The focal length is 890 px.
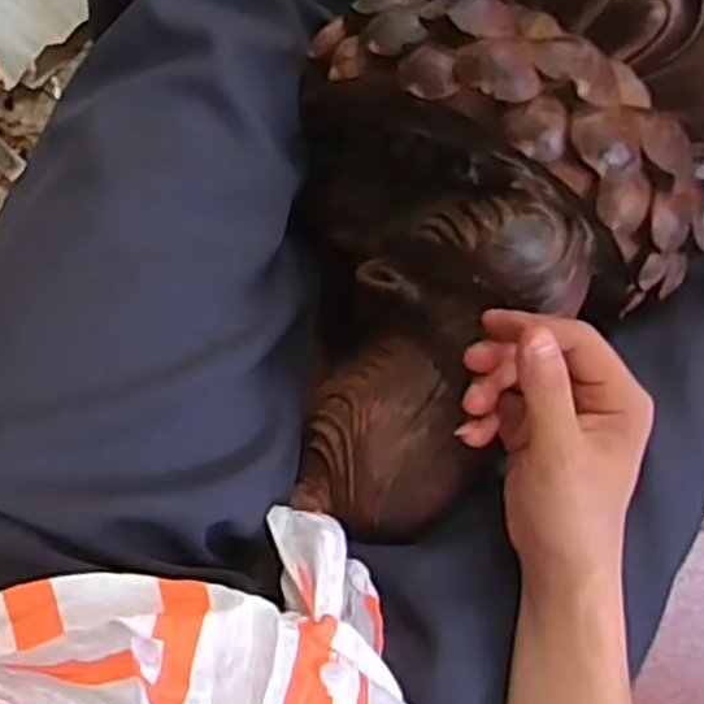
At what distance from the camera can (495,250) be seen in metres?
0.40

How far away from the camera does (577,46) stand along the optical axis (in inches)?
14.97

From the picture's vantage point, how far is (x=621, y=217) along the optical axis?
15.84 inches

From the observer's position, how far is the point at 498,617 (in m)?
0.43

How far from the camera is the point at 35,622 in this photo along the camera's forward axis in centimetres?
33.5

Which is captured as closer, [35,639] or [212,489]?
[35,639]

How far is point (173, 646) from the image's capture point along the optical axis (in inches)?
12.98

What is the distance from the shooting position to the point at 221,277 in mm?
418

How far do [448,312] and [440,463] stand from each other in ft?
0.25

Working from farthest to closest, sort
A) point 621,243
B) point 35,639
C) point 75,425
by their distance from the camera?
point 621,243 → point 75,425 → point 35,639

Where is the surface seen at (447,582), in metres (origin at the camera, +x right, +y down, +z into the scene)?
(0.044, 0.107, 0.424)

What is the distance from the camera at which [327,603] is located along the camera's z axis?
1.325 feet

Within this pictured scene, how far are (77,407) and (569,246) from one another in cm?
23.0

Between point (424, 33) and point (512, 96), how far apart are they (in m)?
0.05

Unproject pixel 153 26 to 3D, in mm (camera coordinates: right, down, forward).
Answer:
(-100, -164, 434)

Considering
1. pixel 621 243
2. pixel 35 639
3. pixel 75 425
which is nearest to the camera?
pixel 35 639

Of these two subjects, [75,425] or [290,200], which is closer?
[75,425]

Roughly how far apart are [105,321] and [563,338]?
0.20 m

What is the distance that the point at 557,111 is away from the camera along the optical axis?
382mm

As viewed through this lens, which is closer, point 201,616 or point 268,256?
point 201,616

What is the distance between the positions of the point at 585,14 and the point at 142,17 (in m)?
0.21

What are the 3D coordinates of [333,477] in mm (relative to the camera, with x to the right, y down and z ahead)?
(-10, 66, 471)

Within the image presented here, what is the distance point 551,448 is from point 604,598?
75 mm
